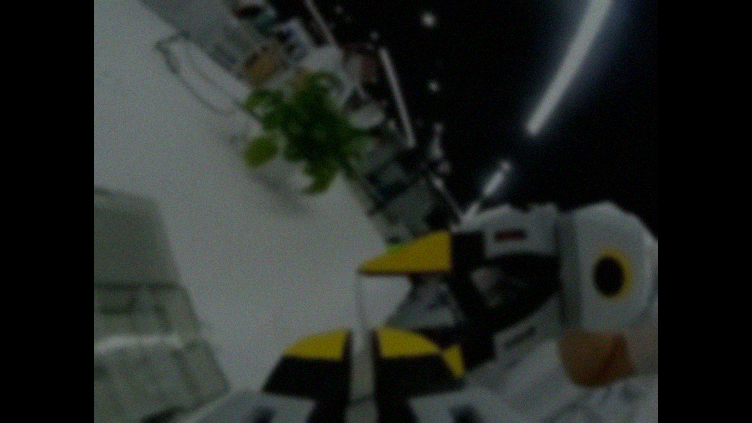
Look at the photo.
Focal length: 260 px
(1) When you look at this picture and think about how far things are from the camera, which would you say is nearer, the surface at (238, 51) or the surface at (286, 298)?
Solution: The surface at (286, 298)
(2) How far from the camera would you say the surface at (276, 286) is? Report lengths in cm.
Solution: 43.3 centimeters
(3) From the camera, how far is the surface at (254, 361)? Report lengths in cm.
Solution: 27.3 centimeters
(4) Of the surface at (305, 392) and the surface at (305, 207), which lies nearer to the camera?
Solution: The surface at (305, 392)
